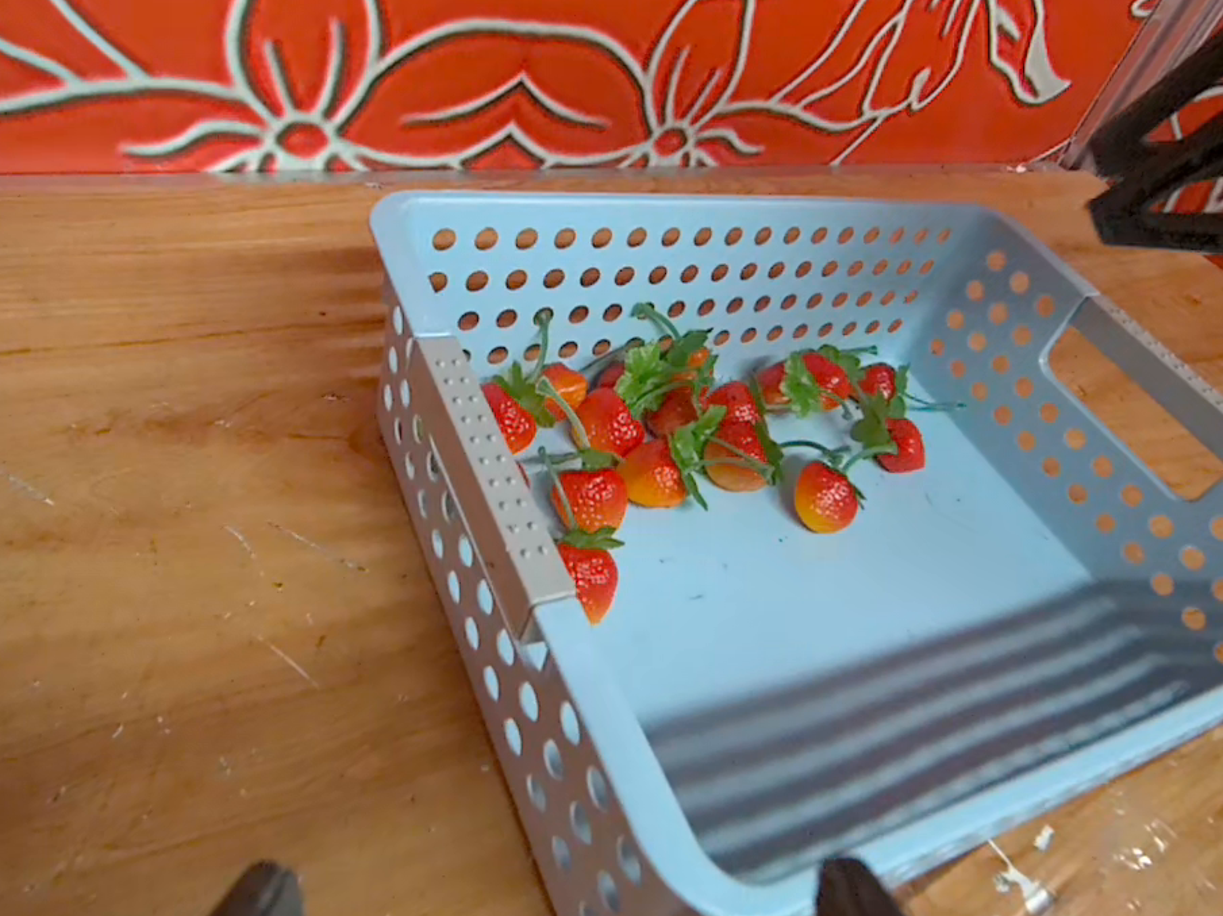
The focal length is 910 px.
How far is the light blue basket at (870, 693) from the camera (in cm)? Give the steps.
True size ≈ 21.5 cm
Opposite edges: (718, 197), (1021, 821)
Size in the image = √((1021 − 718)² + (821 − 197)²) = 694 px
Distance = focal length × true size ÷ size in the image = 910 × 21.5 ÷ 694 = 28.2 cm
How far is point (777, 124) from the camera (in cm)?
59.0
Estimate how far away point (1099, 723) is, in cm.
31.8
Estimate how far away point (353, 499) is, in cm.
29.8
